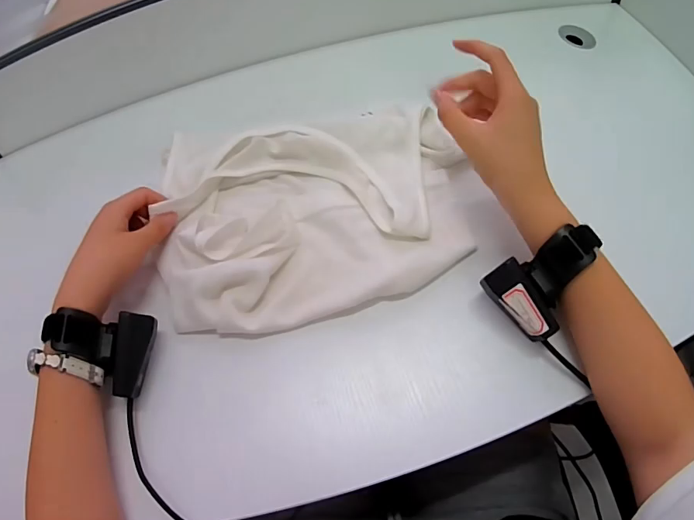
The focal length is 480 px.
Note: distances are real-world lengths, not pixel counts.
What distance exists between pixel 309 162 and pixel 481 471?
376 millimetres

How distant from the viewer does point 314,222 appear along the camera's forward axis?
1.423 ft

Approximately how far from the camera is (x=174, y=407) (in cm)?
35.6

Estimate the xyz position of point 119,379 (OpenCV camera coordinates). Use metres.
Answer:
(-0.179, 0.097, 0.339)

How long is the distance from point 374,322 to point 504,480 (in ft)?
0.826

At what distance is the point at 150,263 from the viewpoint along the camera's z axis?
42.1cm

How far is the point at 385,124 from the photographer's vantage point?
475mm

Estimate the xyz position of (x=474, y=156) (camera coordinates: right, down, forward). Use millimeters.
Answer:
(103, -82, 366)

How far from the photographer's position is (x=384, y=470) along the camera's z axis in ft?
1.099

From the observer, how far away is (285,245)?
0.414m

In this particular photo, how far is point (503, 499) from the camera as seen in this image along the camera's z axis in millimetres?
440

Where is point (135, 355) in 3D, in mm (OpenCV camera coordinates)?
(-167, 78, 349)

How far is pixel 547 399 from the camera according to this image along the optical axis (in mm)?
343

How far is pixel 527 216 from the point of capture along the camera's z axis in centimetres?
35.0
